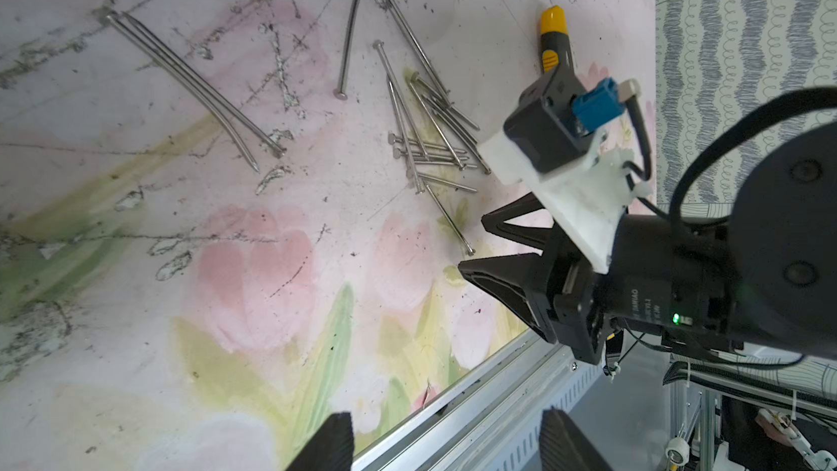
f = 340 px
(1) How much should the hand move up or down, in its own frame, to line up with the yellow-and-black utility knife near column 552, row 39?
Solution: Around 10 cm up, I think.
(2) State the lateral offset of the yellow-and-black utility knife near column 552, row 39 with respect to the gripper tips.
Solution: It comes to 10 cm to the right.
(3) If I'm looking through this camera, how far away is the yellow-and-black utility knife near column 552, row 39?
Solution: Roughly 32 cm.
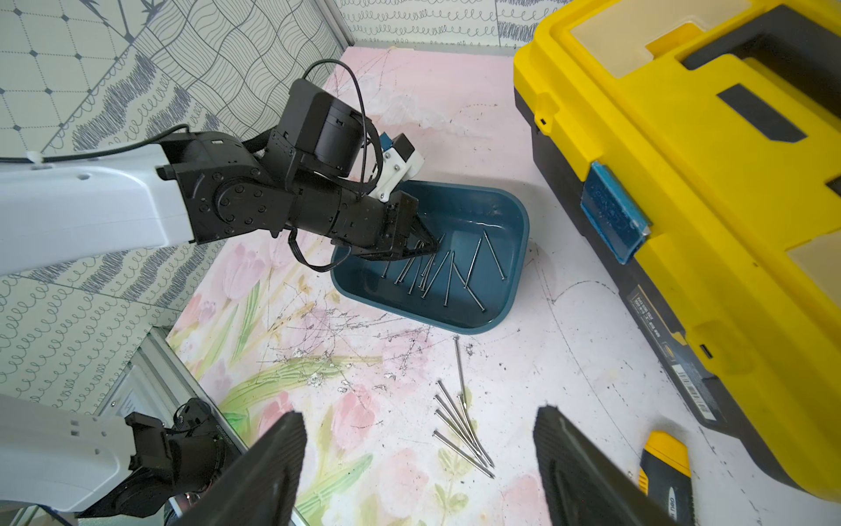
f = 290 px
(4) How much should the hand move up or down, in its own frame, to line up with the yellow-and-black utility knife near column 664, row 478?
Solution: Around 18 cm down, I think.
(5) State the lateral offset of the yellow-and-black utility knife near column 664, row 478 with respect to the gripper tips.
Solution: It comes to 21 cm to the right.
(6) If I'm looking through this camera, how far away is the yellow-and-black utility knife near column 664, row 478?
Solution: Roughly 25 cm.
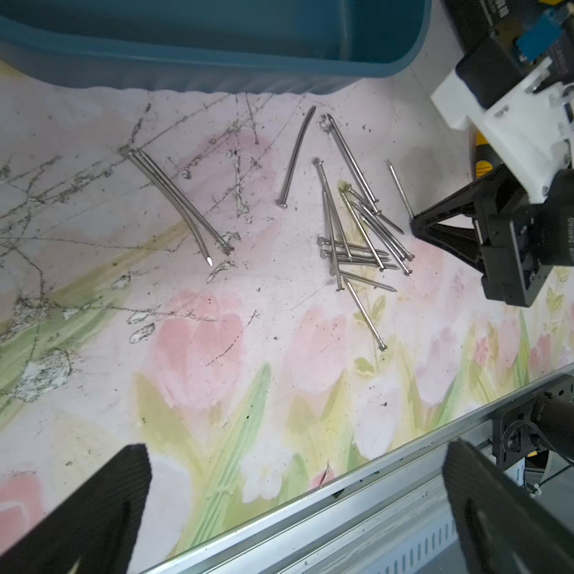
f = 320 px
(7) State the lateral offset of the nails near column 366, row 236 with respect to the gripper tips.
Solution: It comes to 6 cm to the right.
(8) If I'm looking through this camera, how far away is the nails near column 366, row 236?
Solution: Roughly 26 cm.
